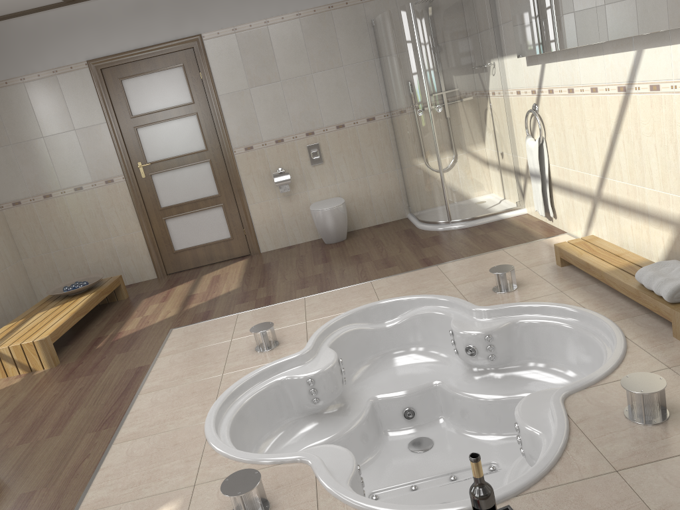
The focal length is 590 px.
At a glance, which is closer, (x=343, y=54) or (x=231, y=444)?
(x=231, y=444)

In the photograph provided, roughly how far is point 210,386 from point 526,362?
1776mm

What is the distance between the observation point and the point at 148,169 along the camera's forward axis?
5673 mm

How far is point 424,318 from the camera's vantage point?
3.73 m

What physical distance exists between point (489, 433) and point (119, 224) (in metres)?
4.10

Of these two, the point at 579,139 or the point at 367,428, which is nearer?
the point at 367,428

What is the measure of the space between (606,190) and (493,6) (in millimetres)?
1951

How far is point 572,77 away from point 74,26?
4272 millimetres

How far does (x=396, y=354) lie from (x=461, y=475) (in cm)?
96

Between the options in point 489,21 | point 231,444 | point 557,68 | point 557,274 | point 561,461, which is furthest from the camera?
point 489,21

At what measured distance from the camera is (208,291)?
504cm

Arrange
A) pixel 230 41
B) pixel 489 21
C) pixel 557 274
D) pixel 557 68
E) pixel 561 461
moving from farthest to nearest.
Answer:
pixel 230 41
pixel 489 21
pixel 557 68
pixel 557 274
pixel 561 461

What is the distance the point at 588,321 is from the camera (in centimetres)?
302

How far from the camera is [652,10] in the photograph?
105 inches

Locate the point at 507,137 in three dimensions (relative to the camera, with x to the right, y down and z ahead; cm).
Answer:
(141, -100, 497)

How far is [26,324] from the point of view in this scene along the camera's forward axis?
4508mm

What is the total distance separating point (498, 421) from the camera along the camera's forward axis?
10.7ft

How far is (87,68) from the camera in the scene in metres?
5.39

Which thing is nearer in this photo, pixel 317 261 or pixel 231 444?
pixel 231 444

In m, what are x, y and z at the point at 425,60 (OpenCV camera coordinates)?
(0.70, -1.59, 4.81)

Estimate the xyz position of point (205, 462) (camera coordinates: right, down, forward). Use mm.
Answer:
(-577, 890, 2526)

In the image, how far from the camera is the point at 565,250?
3.62 metres

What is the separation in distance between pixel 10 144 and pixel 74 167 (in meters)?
0.59
